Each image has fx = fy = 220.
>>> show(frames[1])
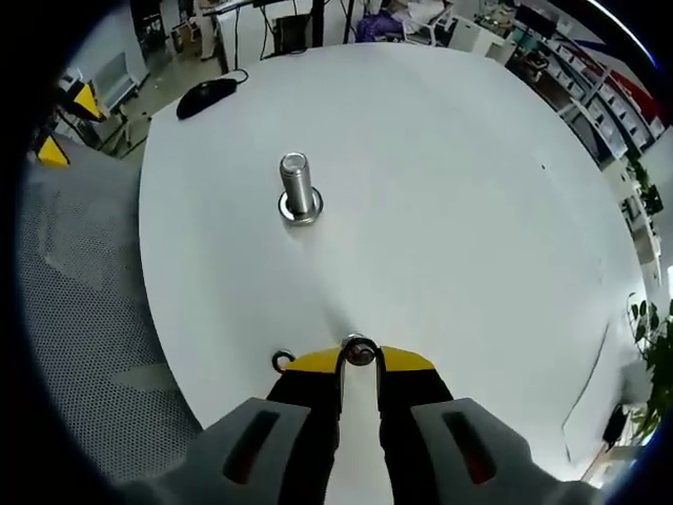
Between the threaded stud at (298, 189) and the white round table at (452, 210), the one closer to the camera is the threaded stud.
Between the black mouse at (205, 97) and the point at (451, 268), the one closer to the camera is the point at (451, 268).
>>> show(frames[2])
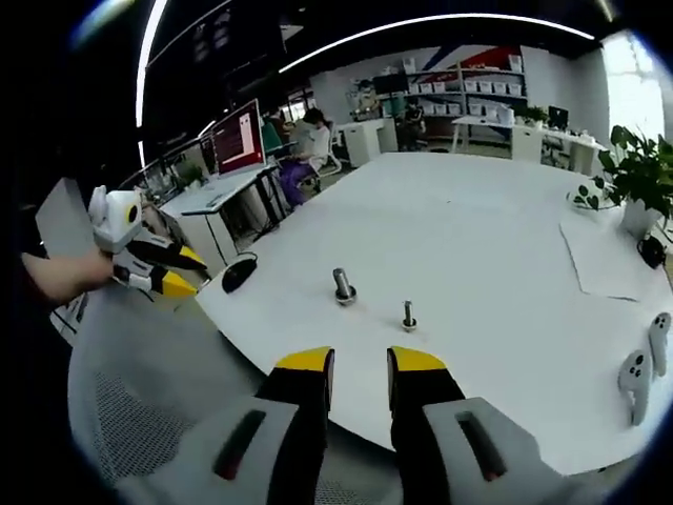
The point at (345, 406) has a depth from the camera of 0.23 m.
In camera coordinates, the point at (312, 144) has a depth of 2.30 m.
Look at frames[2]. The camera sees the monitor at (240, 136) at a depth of 0.67 m.
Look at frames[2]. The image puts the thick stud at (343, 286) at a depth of 0.36 m.
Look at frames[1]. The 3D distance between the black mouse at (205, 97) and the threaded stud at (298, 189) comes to 0.30 m.
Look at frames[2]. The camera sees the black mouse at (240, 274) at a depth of 0.50 m.
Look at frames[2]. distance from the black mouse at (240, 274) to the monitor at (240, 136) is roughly 0.53 m
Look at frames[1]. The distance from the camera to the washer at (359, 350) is 0.12 m.
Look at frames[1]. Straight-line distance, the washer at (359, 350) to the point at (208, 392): 0.14 m.
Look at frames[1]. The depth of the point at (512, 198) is 0.23 m.
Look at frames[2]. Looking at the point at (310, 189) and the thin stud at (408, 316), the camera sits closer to the thin stud at (408, 316).
